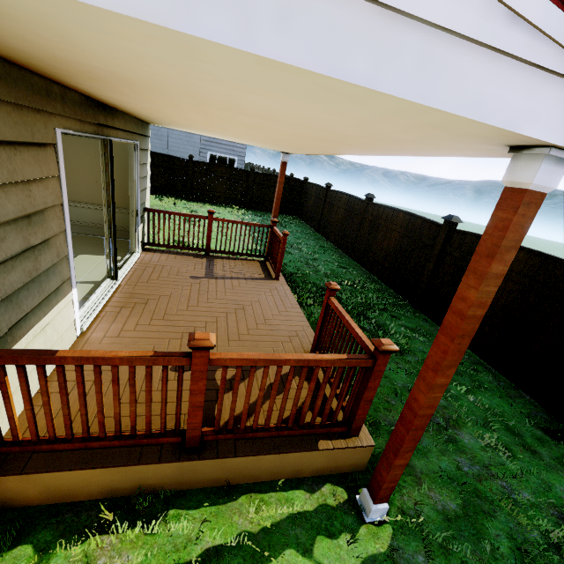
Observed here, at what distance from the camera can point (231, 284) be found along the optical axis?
5.29 meters

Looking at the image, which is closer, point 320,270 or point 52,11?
point 52,11

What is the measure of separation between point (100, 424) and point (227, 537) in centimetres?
124

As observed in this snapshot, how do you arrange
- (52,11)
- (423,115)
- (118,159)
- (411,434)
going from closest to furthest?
(52,11), (423,115), (411,434), (118,159)

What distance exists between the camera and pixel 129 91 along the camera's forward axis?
2096 millimetres

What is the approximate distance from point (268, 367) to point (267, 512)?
1.21 meters

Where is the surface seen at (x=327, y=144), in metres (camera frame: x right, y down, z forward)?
(0.50, -1.50, 3.09)

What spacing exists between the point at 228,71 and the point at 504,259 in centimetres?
164

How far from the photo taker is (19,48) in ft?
4.67

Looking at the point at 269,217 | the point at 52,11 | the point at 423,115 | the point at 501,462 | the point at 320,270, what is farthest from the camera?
the point at 269,217

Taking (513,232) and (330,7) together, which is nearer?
(330,7)

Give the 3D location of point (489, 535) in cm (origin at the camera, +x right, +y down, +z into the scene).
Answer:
(177, 216, 241)

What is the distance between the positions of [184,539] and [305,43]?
9.59 ft

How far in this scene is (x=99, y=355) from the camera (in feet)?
5.85

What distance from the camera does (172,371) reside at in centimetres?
298

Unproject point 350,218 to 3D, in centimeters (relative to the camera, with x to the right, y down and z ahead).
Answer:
(251, -235, 1038)

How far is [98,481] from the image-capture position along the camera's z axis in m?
2.06

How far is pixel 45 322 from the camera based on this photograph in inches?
99.1

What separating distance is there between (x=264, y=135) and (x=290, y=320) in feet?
8.58

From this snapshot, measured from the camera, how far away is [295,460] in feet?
8.04

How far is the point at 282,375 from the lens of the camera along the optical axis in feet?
10.6

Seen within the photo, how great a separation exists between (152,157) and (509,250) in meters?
15.8

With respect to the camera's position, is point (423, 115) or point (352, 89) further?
point (423, 115)
